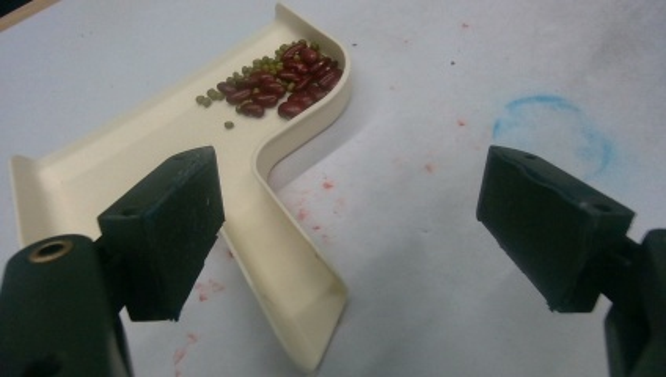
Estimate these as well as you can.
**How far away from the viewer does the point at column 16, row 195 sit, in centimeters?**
Approx. 17 centimeters.

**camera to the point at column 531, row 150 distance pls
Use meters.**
Approx. 0.15 meters.

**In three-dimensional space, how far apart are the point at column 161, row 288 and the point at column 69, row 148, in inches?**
Approx. 7 inches.

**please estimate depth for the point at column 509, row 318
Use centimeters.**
Approx. 12 centimeters.

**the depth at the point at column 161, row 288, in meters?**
Approx. 0.07 meters.

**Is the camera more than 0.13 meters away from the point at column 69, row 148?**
Yep.

